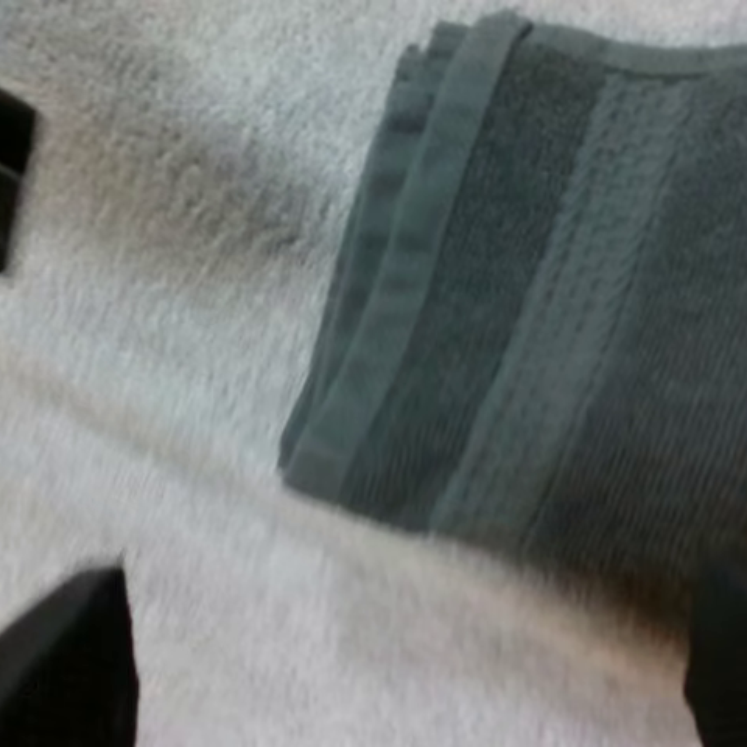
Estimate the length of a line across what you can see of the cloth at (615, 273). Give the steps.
Physical size ≈ 15.4 cm
Opposite edges: (522, 557), (690, 50)
Apparent size = √((690 - 522)² + (557 - 50)²) = 534 px
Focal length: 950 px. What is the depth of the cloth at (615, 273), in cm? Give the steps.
Distance = focal length × physical size / apparent size = 950 × 15.4 / 534 = 27.4 cm
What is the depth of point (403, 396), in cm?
29.2
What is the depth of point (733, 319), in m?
0.26
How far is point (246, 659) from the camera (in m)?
0.32
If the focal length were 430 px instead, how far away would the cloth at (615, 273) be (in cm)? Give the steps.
Distance = focal length × physical size / apparent size = 430 × 15.4 / 534 = 12.4 cm
